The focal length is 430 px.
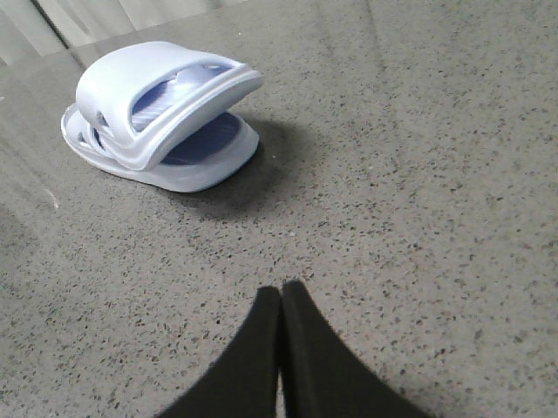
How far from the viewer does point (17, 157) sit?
20.93 inches

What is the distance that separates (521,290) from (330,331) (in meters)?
0.12

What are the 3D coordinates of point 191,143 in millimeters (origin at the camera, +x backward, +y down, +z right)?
(-307, -41, -65)

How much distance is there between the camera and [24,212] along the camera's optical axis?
0.41 m

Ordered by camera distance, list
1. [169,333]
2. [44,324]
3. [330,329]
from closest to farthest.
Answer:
[330,329], [169,333], [44,324]

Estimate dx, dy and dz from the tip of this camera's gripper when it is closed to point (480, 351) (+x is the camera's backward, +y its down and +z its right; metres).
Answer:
(-0.045, 0.025, 0.074)

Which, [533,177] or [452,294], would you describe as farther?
[533,177]

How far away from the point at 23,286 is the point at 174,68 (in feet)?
0.65

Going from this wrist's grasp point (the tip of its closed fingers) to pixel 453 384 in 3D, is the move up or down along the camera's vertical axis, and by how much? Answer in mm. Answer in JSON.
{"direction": "down", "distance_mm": 36}

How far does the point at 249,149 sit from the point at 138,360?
16.0cm

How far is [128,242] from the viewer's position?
305mm

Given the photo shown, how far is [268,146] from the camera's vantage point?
1.072ft

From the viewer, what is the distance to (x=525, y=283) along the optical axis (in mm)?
175

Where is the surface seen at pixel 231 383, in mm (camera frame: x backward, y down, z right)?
(-70, 30, -8)

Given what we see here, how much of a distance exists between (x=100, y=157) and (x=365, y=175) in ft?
0.80

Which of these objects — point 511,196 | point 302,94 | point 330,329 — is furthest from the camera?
point 302,94

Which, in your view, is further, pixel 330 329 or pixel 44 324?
pixel 44 324

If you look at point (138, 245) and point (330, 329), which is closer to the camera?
point (330, 329)

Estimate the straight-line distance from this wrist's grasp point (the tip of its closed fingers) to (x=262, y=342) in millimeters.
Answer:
34

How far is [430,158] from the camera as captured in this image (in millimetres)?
249

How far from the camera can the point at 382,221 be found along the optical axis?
0.748 feet

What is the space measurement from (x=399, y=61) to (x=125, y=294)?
268 millimetres

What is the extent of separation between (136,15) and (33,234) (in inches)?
21.42

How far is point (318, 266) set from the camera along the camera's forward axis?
0.22 m

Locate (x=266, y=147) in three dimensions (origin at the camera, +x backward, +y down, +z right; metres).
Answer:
(-0.327, -0.040, -0.012)

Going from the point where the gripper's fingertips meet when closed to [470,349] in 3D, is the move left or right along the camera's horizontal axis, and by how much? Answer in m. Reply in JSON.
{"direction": "right", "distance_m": 0.071}

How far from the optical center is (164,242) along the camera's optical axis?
28.9 cm
